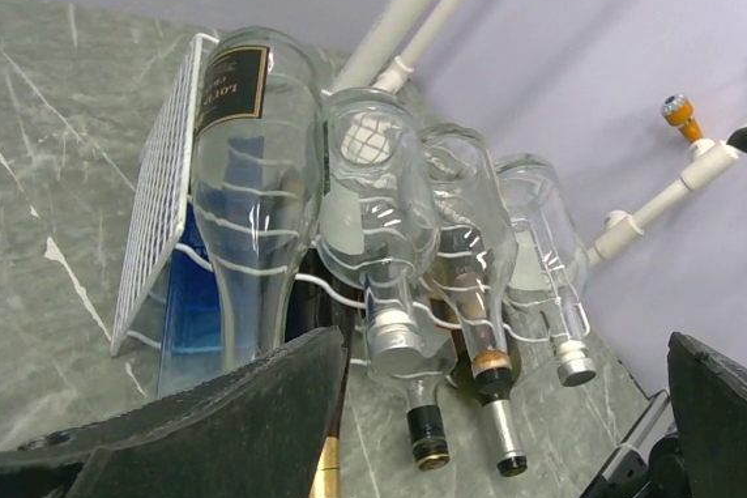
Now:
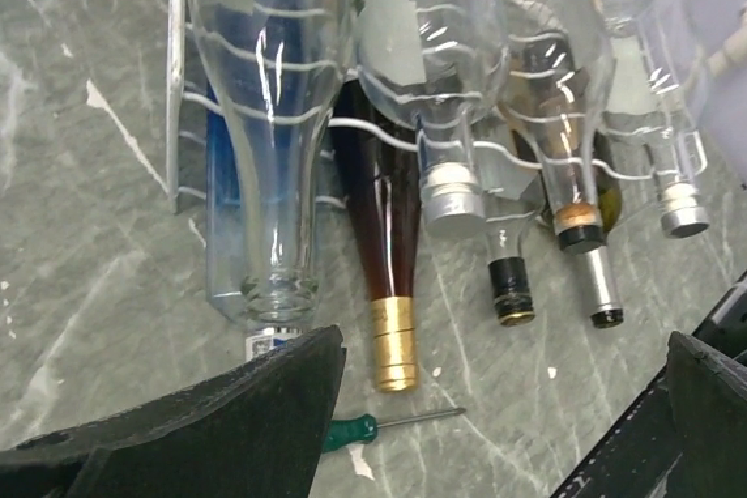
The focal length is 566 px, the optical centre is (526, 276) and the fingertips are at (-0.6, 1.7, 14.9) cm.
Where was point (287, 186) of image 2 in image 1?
[259, 331]
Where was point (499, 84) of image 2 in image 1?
[428, 257]
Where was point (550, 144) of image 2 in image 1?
[467, 307]
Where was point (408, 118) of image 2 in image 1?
[356, 279]
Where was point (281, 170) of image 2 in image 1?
[257, 316]
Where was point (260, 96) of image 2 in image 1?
[245, 253]
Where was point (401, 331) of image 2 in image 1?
[327, 469]
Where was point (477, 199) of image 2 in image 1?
[416, 337]
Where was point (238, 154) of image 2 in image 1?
[222, 300]
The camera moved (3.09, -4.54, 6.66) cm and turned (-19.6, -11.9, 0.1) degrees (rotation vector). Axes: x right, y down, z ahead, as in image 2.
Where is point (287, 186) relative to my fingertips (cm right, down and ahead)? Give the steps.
In image 1: (259, 331)
Lens distortion: small
Without the rotation = (259, 331) rotated by (19.6, 11.9, -0.1) degrees = (388, 137)
Parallax in x = 388 - 287 = 101 px
Pixels from centre = 388 - 526 = -138 px
Depth = (focal length × move right - pixels from centre × move ahead) / parallax = (566 × 3.09 - (-138) × 6.66) / 101 = (1748.94 - (-919.08)) / 101 = 2668.02 / 101 = 26.4 cm
Right of the camera = (x - centre x) × depth / focal length = (287 - 526) × 26.4 / 566 = -11.1 cm
Down from the camera = (y - centre y) × depth / focal length = (186 - 276) × 26.4 / 566 = -4.2 cm
Offset = (right, down, depth) - fingertips = (-11.1, -4.2, 26.4) - (-0.6, 1.7, 14.9) = (-10.5, -5.9, 11.5) cm
If I closed now, would that point be between the fingertips? no
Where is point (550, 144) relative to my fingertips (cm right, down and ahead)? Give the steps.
In image 1: (467, 307)
Lens distortion: small
Without the rotation = (467, 307) rotated by (19.6, 11.9, -0.1) degrees = (586, 108)
Parallax in x = 586 - 550 = 36 px
Pixels from centre = 586 - 526 = 60 px
Depth = (focal length × move right - pixels from centre × move ahead) / parallax = (566 × 3.09 - 60 × 6.66) / 36 = (1748.94 - 399.6) / 36 = 1349.34 / 36 = 37.5 cm
Right of the camera = (x - centre x) × depth / focal length = (550 - 526) × 37.5 / 566 = 1.6 cm
Down from the camera = (y - centre y) × depth / focal length = (144 - 276) × 37.5 / 566 = -8.7 cm
Offset = (right, down, depth) - fingertips = (1.6, -8.7, 37.5) - (-0.6, 1.7, 14.9) = (2.2, -10.4, 22.6) cm
If I closed now, would that point be between the fingertips? no
